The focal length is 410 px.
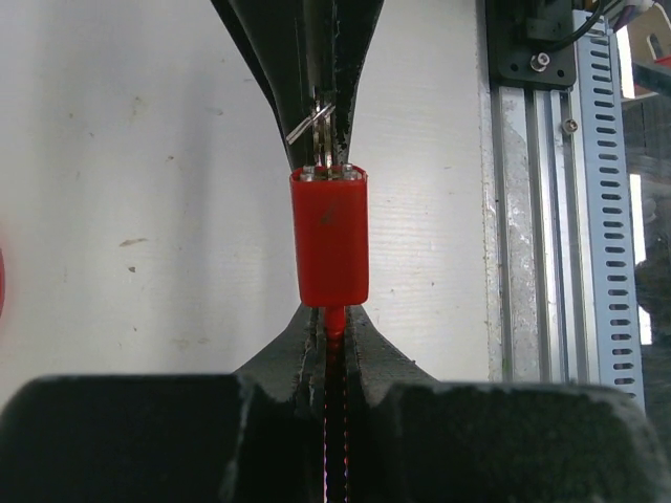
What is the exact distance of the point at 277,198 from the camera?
0.872 ft

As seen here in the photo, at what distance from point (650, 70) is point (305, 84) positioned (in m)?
0.379

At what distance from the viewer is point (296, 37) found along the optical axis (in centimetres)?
9.0

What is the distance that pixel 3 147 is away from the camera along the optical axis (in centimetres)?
23.7

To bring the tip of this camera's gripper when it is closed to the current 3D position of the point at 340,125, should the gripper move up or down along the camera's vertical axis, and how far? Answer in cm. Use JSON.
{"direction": "up", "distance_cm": 5.2}

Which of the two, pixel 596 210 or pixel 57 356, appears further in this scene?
pixel 596 210

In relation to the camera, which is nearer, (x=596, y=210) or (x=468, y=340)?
(x=468, y=340)

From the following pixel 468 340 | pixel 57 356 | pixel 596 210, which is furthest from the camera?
pixel 596 210

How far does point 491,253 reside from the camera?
11.57 inches

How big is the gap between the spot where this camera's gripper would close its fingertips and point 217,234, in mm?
133

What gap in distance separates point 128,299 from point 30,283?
0.175ft

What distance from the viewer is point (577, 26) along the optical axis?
1.085ft

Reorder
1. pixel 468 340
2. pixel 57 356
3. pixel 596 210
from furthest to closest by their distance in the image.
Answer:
1. pixel 596 210
2. pixel 468 340
3. pixel 57 356

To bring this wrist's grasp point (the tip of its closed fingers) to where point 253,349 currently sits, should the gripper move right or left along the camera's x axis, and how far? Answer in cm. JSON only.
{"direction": "left", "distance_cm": 5.1}

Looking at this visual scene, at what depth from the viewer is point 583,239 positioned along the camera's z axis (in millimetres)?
309

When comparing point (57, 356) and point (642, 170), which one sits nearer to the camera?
point (57, 356)

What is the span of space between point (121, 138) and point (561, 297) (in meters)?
0.320

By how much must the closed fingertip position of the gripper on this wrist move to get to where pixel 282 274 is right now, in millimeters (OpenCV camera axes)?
(-34, -6, 112)

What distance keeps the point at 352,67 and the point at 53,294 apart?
22.6 cm

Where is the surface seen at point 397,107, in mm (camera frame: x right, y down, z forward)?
(44, -105, 290)

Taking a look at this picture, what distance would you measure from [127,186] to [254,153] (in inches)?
3.14

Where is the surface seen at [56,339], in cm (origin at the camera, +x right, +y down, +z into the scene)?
(-16.0, 4.8, 23.2)

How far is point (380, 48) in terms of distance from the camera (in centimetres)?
29.2

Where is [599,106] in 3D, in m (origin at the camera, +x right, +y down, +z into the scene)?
(0.211, -0.120, 0.326)

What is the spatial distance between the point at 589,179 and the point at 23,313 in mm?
395

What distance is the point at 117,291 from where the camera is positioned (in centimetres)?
24.1

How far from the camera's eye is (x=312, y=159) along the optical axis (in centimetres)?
10.8
